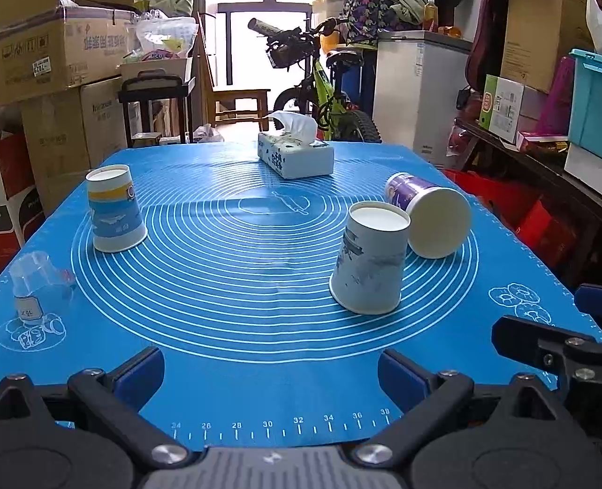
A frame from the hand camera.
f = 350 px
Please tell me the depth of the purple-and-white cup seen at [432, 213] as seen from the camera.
14 inches
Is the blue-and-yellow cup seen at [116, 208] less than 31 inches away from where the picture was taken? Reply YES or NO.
YES
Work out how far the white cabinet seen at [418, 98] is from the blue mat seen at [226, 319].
58 inches
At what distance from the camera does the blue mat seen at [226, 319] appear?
11 inches
